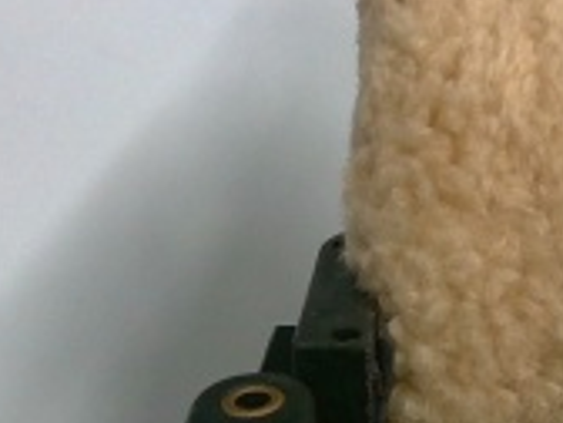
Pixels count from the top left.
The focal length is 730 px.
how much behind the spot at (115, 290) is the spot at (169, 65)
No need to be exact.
approx. 7 cm

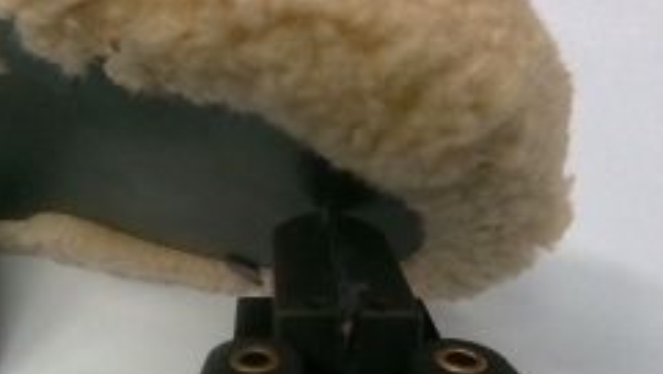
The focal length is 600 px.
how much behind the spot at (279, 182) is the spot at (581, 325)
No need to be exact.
approx. 7 cm

